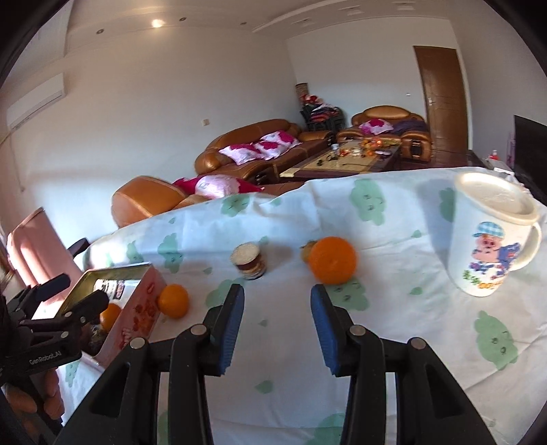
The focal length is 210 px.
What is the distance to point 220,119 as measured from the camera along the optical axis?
103.70 inches

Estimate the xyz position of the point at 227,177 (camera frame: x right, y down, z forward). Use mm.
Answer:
(-342, -412, 1422)

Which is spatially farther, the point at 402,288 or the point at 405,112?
the point at 405,112

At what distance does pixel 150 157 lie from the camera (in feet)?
6.669

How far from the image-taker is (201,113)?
94.26 inches

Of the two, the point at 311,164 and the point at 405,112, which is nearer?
the point at 311,164

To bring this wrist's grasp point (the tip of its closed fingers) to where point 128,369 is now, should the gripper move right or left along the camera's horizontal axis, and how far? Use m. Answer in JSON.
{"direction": "left", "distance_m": 0.052}

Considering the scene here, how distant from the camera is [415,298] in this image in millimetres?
157

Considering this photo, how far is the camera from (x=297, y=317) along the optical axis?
0.181 m

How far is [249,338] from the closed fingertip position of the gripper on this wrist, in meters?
0.075

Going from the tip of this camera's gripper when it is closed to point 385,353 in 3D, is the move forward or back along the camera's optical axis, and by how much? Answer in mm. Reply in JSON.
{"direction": "back", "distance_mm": 67}

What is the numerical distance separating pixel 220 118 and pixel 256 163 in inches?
47.16

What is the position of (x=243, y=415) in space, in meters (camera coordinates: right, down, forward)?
(-0.024, 0.131, 0.111)

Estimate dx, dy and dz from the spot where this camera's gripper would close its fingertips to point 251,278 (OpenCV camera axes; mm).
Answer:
(-29, 13, 110)

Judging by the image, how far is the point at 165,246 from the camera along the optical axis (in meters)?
0.289

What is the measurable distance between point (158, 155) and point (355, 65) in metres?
3.784

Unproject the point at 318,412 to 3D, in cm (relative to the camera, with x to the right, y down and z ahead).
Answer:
(2.9, 12.0, 10.3)

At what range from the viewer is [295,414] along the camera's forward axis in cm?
10.6

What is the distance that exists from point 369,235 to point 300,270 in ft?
0.299

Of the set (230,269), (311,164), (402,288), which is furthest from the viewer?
(311,164)

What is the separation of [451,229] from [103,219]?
2.632 meters

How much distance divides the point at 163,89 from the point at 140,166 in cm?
104.7

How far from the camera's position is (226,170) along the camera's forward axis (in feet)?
7.050

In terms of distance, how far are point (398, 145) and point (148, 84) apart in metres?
2.981

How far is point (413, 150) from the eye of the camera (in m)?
2.376

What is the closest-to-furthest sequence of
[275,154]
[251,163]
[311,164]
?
1. [311,164]
2. [251,163]
3. [275,154]

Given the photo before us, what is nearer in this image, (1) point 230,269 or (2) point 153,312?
(2) point 153,312
